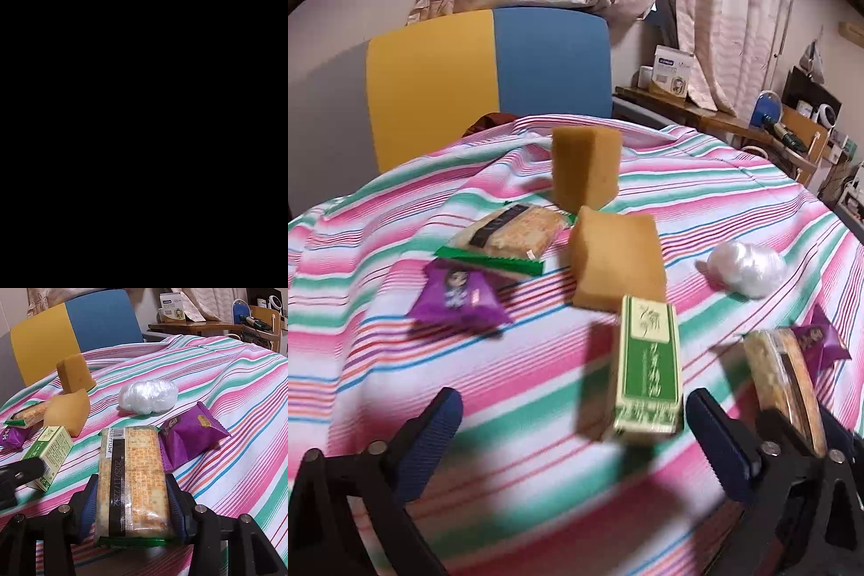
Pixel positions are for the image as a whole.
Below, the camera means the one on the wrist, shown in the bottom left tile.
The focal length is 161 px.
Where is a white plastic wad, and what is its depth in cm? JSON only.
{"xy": [148, 396], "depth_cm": 18.3}
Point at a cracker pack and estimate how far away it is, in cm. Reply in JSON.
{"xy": [132, 482], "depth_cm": 10.4}
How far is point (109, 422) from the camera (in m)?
0.205
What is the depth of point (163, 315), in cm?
95.8
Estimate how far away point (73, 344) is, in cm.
74.0
